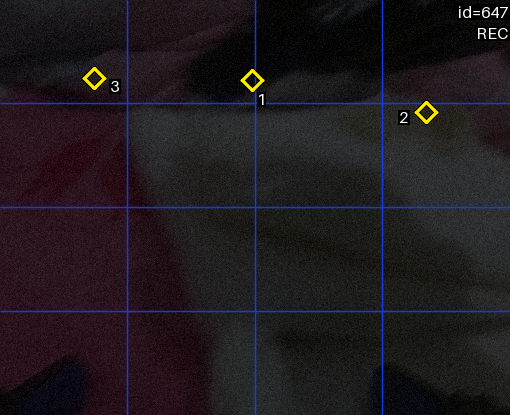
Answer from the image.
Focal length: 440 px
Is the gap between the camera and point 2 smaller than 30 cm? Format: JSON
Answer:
{"answer": false}
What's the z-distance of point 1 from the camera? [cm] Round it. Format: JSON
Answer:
{"answer_cm": 15}
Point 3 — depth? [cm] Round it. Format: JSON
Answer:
{"answer_cm": 31}
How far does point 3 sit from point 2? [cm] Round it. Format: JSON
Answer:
{"answer_cm": 30}
